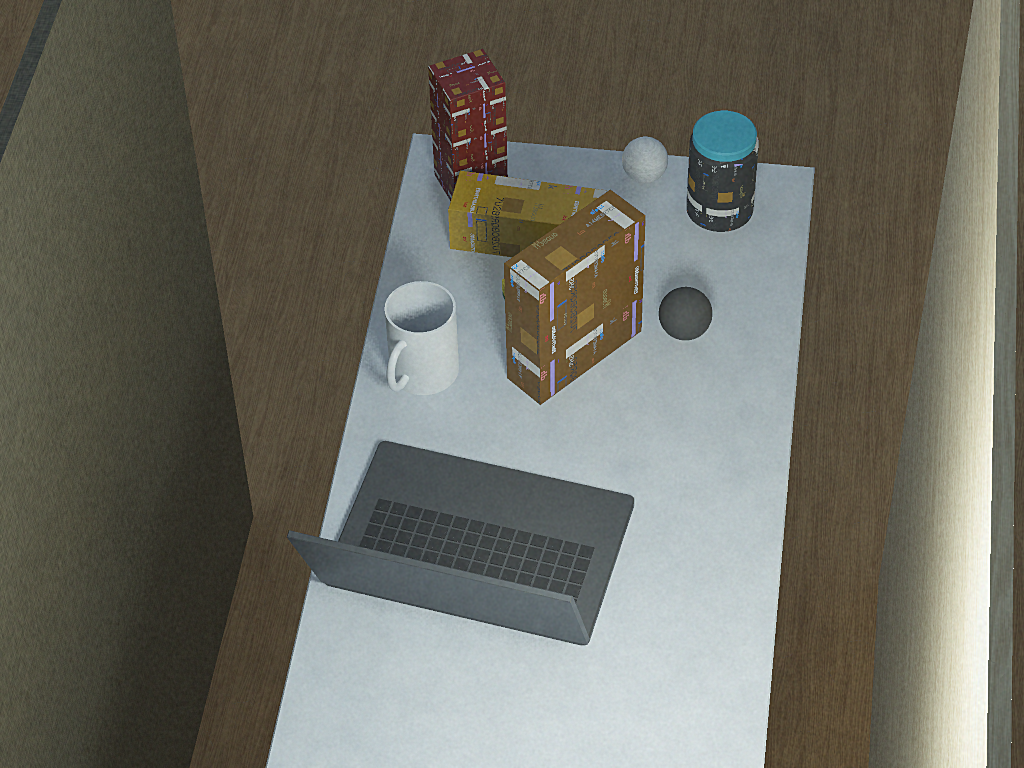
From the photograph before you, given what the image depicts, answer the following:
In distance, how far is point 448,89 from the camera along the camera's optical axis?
311.6 cm

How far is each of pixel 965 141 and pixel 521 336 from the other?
57.7cm

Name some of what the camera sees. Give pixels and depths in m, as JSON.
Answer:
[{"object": "ball", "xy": [645, 159], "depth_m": 3.233}]

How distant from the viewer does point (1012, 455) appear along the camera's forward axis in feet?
7.373

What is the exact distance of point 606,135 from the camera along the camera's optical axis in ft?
15.248

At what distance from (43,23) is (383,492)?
2.195ft

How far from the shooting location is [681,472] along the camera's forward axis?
296.8 cm

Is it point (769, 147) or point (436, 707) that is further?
point (769, 147)

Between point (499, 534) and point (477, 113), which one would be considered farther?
point (477, 113)

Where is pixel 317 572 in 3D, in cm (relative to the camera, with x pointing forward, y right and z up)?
(281.7, -22.0, -21.3)

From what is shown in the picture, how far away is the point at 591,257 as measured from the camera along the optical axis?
114.93 inches

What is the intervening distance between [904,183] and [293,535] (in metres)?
2.167

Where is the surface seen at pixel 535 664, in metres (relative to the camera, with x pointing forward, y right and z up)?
(2.797, 0.026, -0.315)

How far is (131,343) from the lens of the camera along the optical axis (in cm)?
320.4

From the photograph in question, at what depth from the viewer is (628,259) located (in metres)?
2.984

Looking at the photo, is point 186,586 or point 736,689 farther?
point 186,586

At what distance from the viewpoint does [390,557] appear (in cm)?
266.0

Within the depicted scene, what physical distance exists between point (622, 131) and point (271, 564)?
1152mm
